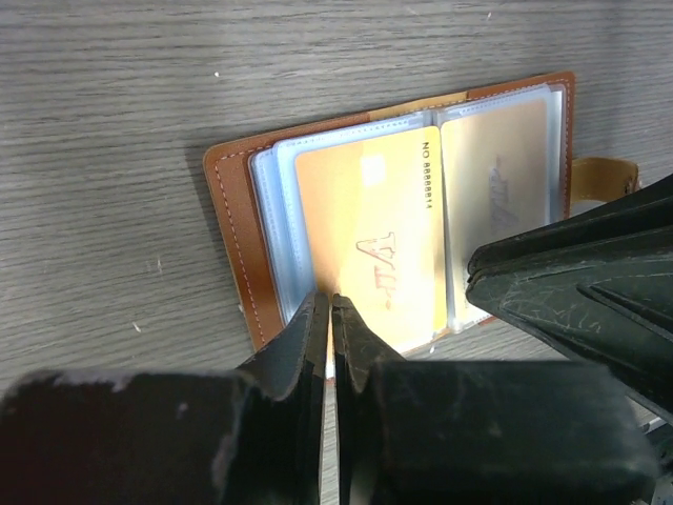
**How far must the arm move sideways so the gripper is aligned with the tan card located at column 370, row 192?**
Right 1.5 centimeters

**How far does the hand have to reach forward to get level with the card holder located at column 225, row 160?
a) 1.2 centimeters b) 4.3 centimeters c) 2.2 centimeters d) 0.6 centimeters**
c

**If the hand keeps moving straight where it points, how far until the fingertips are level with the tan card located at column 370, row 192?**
2.8 centimeters

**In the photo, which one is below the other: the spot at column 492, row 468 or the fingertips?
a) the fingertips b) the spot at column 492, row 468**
b

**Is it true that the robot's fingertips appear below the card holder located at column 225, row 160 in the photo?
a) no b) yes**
b

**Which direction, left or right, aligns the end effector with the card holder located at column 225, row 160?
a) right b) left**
b

